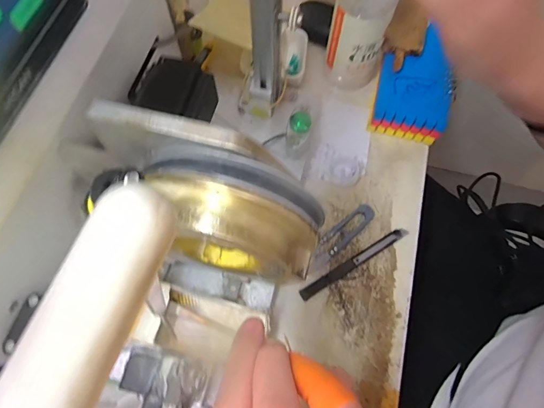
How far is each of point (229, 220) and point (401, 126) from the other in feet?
0.970

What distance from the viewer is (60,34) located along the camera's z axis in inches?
7.10

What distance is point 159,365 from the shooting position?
216 millimetres

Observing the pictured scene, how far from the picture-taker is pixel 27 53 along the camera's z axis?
16.4cm

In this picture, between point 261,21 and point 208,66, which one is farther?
point 208,66

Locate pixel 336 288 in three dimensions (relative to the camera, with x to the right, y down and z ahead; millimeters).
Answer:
(65, 84, 355)

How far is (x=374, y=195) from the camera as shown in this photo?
0.393 meters

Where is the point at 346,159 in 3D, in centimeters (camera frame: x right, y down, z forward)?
(8.5, -5.1, 40.5)

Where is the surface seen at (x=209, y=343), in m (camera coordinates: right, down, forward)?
(-0.054, 0.121, 0.308)

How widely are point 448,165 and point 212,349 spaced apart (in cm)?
88.7

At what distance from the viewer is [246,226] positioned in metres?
0.184

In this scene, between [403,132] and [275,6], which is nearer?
[275,6]

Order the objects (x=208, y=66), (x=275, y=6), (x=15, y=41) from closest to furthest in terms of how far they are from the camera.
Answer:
(x=15, y=41)
(x=275, y=6)
(x=208, y=66)

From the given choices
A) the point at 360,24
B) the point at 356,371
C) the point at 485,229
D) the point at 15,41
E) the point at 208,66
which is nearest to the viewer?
the point at 15,41

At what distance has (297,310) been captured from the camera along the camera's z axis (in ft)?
1.136

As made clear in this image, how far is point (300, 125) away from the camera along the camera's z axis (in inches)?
14.62

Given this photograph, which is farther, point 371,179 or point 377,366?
point 371,179

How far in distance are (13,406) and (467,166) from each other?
1.078 m

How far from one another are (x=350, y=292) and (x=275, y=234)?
19.2 centimetres

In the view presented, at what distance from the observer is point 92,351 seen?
9.1cm

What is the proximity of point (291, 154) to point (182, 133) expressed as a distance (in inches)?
8.28

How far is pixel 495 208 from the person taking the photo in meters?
0.513

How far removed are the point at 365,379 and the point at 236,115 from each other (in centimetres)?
30.0
